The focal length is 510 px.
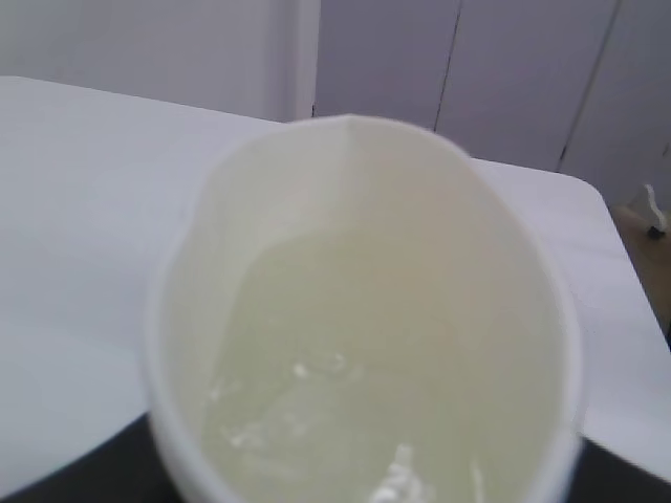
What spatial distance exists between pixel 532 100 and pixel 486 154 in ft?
0.658

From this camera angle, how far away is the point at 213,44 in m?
0.901

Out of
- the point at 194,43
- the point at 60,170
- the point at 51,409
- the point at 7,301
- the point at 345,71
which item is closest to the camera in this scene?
the point at 51,409

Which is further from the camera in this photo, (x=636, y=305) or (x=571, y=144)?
(x=571, y=144)

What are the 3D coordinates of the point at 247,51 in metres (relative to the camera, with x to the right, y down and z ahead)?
(-0.176, -0.366, 1.039)

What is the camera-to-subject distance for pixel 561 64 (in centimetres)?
146.1

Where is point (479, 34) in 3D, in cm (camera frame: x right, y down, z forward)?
(38.4, -53.5, 138.5)

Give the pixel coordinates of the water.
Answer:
(347, 387)

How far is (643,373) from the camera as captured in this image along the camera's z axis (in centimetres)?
26.0

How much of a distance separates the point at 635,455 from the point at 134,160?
0.362 meters

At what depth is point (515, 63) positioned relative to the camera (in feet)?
4.727

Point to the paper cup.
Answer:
(358, 209)

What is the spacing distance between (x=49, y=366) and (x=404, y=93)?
1.374 m

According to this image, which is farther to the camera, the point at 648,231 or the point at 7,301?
the point at 648,231

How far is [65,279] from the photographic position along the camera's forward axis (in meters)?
0.275

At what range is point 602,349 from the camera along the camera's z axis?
0.272m

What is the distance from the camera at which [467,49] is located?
4.621ft

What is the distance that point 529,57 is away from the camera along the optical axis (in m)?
1.436

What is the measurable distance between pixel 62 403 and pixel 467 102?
1.450 meters
